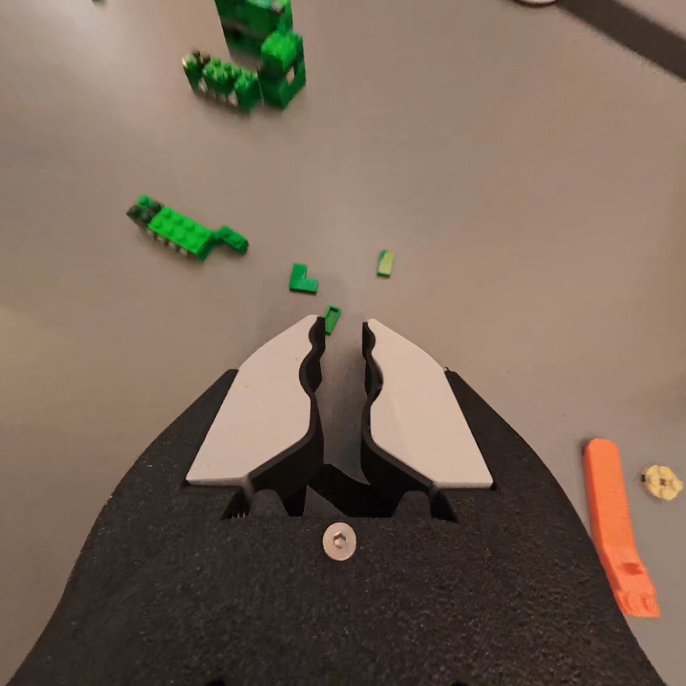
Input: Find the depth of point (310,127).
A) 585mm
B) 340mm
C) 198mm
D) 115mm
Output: C
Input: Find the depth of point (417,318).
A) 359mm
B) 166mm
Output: B
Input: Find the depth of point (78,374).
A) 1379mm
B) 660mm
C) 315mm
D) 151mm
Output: D
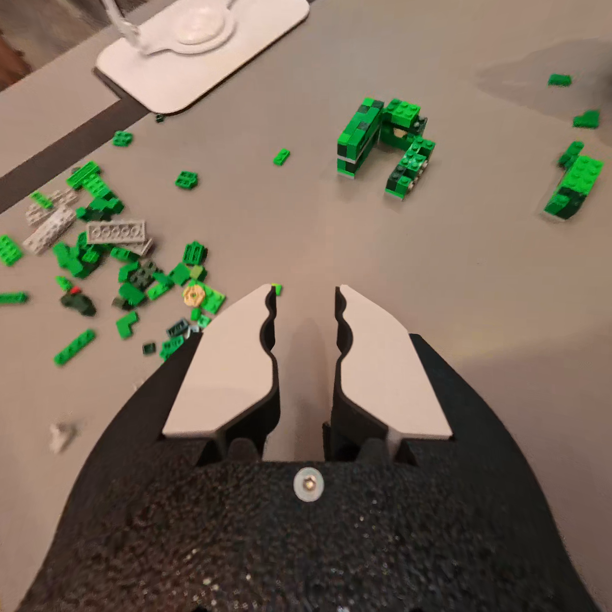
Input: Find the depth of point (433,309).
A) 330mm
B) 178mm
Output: B
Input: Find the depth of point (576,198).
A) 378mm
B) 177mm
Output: B
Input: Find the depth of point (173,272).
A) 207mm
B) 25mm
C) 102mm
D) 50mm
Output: A
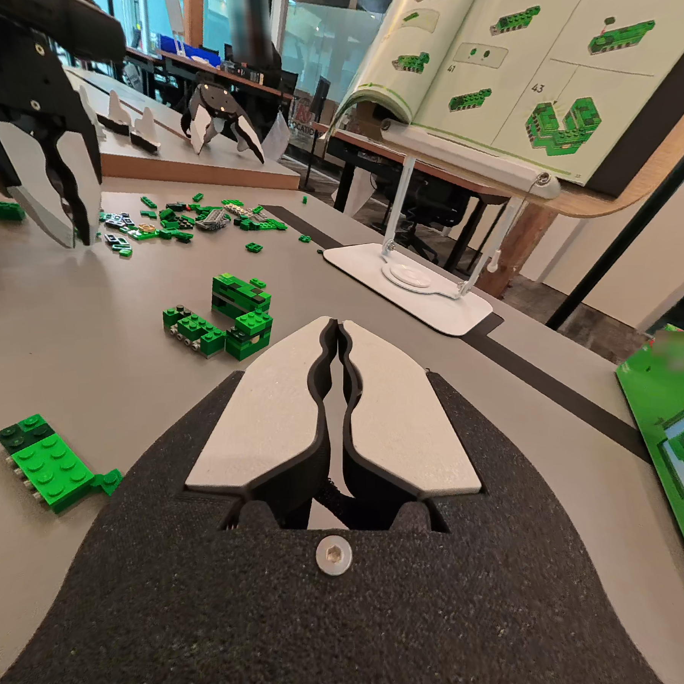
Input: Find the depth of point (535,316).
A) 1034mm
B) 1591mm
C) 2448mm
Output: C
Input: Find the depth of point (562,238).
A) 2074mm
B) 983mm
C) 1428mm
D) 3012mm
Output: D
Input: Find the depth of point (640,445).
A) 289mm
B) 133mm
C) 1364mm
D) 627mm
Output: A
